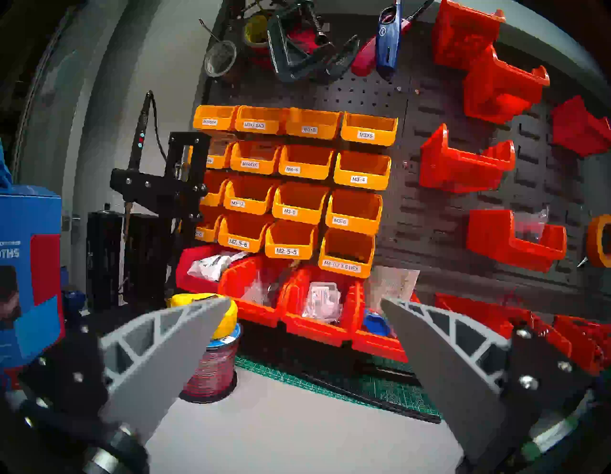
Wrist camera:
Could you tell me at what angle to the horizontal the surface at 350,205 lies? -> 86°
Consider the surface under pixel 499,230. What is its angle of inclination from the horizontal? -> 83°
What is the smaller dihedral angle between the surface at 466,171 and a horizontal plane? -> 42°
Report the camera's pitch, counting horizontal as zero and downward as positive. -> 9°
